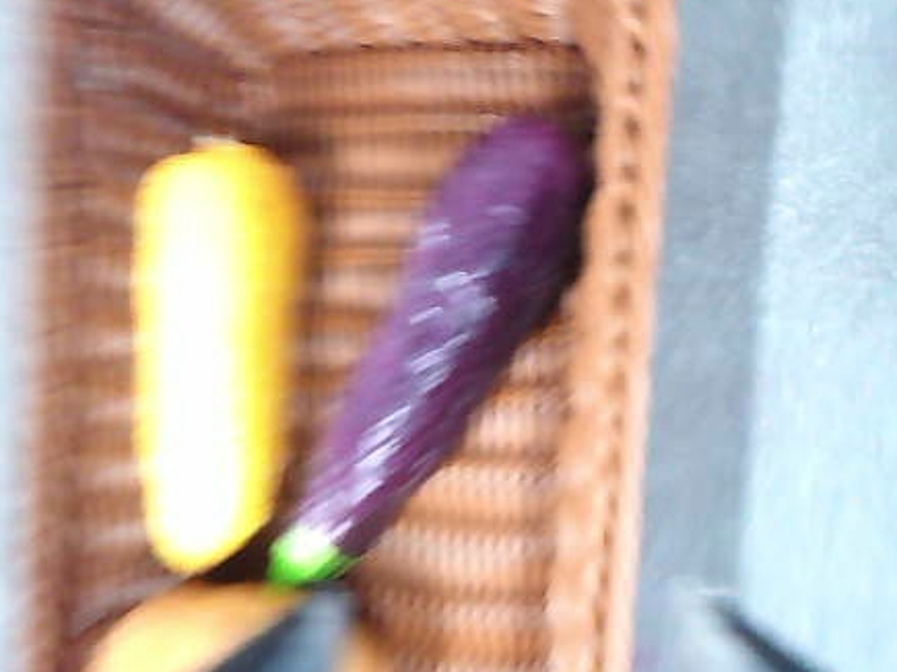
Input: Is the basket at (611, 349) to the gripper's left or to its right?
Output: Right.
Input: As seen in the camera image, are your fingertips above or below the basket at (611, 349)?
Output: Below.
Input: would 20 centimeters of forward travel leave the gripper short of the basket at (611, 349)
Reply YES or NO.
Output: NO.
